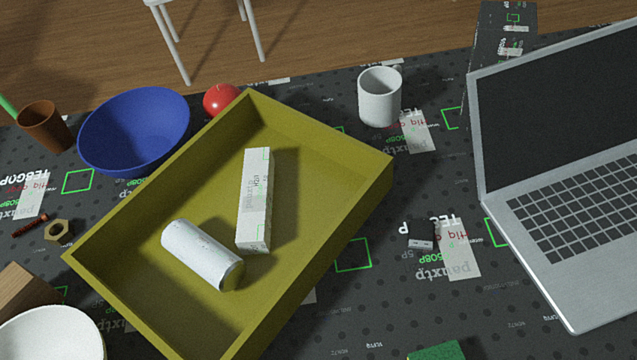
Q: Distance from camera to the plug seen at [421, 234]: does it exceed 50 cm? Yes or no?
A: Yes.
Q: How far does the block seen at [24, 292] lie from the point of view of this shot?
A: Its depth is about 60.9 cm.
Q: I'd like the distance from the camera to pixel [193, 62].
A: I'd say 227.4 cm.
Q: What is the true 3D distance from the block seen at [24, 292] to the nut seen at [55, 229]?
A: Somewhere around 15.5 cm.
Q: Seen from the camera, which is farther off, pixel [387, 281] or the nut seen at [55, 229]?
A: Farther: the nut seen at [55, 229]
Q: How far is the plug seen at [421, 234] from the box seen at [255, 202]?
A: Roughly 25.3 cm in a straight line.
